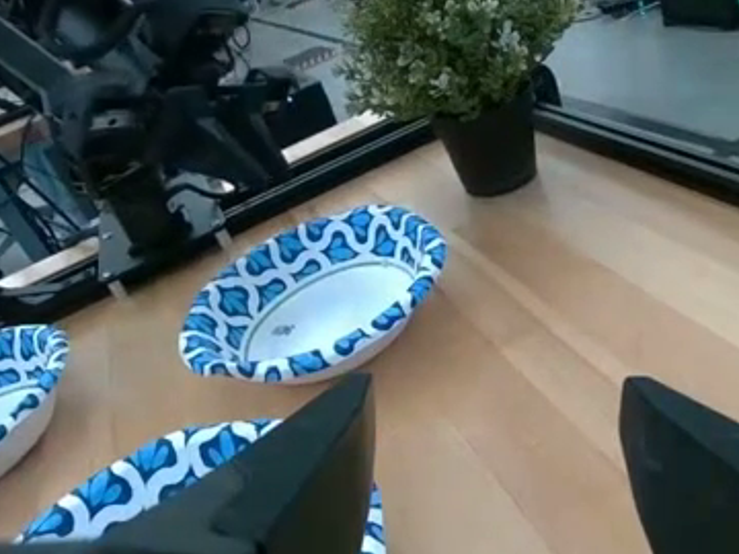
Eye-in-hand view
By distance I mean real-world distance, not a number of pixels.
(1) For the log: distance between pixel (x=456, y=317) and pixel (x=374, y=355)? Say it as you would aloud.
Solution: Six centimetres
(2) Of pixel (x=374, y=355) and pixel (x=163, y=468), is the latter farther from the camera? Write 1 for yes and 0 for no.
Solution: 0
(3) Of the two, pixel (x=198, y=462) and pixel (x=477, y=280), which one is farther back?
Solution: Pixel (x=477, y=280)
